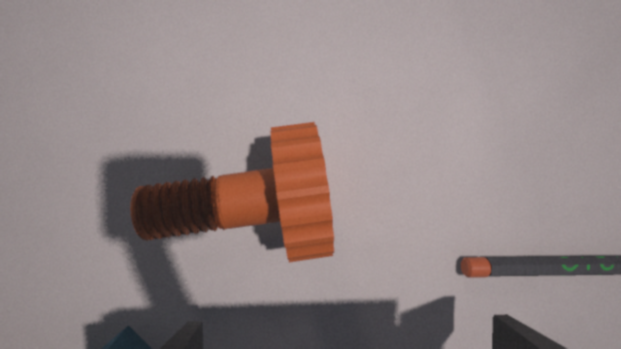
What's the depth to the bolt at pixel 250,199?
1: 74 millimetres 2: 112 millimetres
2

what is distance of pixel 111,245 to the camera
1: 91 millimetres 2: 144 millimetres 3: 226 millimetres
2

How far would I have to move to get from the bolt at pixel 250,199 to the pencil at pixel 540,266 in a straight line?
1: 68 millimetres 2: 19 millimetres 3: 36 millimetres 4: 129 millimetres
4

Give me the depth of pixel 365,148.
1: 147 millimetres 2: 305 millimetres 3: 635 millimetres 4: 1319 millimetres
1

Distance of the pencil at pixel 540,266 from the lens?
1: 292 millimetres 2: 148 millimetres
2

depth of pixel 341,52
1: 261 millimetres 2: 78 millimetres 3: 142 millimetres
3

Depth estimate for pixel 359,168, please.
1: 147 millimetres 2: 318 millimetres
1

